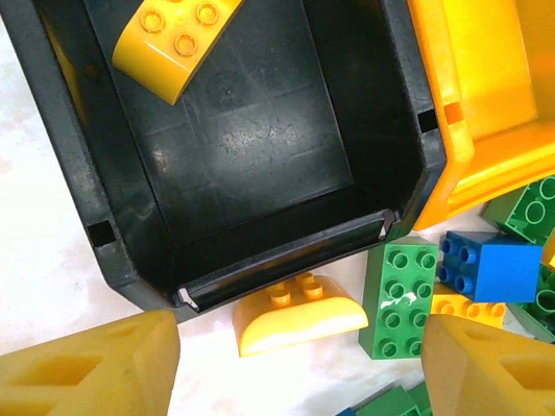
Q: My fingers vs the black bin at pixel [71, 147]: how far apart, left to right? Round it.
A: I'd say 7 cm left.
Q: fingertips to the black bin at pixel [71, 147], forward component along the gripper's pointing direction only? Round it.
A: Roughly 4 cm.
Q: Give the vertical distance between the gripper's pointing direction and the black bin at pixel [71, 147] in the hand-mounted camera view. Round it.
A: Approximately 3 cm up.
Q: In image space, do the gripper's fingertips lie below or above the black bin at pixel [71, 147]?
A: In the picture, the gripper's fingertips are below the black bin at pixel [71, 147].
